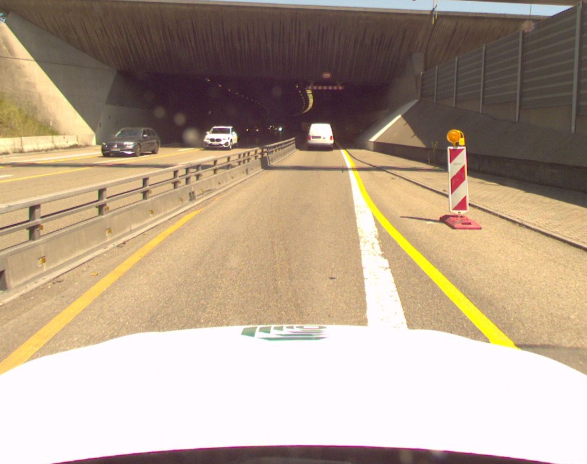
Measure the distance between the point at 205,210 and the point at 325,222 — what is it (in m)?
2.44

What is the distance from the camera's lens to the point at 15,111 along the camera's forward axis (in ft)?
104

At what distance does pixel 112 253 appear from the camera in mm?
6610

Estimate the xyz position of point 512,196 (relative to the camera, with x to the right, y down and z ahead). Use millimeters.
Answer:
(5204, -859, 12797)

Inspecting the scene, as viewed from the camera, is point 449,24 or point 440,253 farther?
point 449,24

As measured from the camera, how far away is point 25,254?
5.17m

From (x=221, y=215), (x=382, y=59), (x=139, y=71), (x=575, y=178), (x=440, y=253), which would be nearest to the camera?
(x=440, y=253)

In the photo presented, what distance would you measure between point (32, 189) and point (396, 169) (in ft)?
43.4

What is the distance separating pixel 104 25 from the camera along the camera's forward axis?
34.7 metres

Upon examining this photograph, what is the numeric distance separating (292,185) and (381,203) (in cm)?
384

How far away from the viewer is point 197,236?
7686 millimetres

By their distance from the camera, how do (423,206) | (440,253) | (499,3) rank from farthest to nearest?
(499,3) → (423,206) → (440,253)

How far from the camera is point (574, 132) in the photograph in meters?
15.5

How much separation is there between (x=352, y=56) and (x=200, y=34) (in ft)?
36.2

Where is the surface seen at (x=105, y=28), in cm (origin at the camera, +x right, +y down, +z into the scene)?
(-1343, -1411, 3502)

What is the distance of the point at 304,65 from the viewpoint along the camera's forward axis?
37655 millimetres

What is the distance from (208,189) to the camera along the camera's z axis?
11.8 meters

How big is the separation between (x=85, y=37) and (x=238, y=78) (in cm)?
1159

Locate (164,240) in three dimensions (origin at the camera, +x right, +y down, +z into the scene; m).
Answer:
(-1.80, 0.10, 7.40)

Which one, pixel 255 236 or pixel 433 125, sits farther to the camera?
pixel 433 125

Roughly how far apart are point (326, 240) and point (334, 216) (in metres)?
2.09

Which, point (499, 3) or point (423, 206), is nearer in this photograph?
point (423, 206)

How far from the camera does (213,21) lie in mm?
33982
